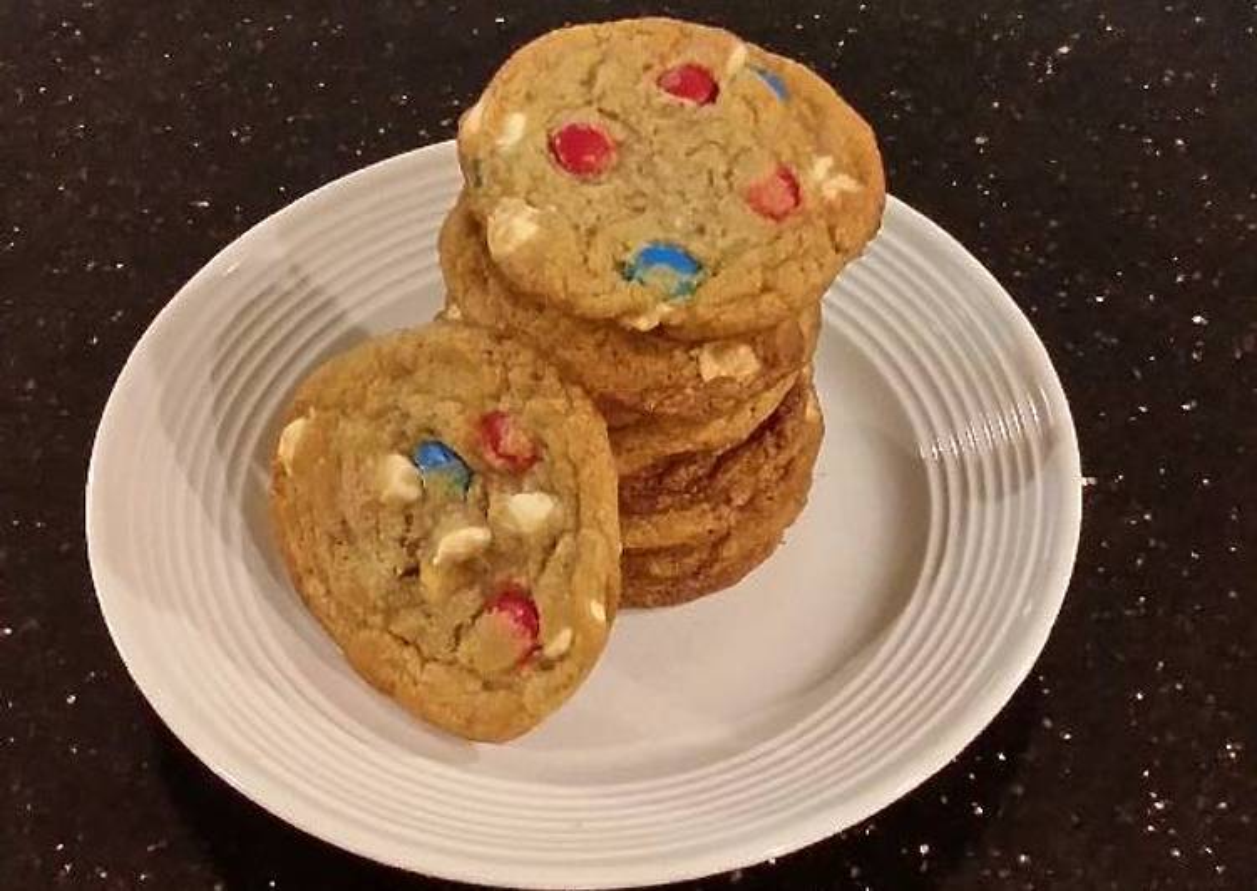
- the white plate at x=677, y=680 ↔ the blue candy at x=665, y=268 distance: 94 mm.
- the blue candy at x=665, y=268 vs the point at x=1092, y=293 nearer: The blue candy at x=665, y=268.
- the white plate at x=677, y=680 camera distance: 464 mm.
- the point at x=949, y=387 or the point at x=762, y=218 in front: The point at x=762, y=218.
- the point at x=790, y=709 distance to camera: 454 mm.
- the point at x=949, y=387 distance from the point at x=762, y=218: 94 mm.
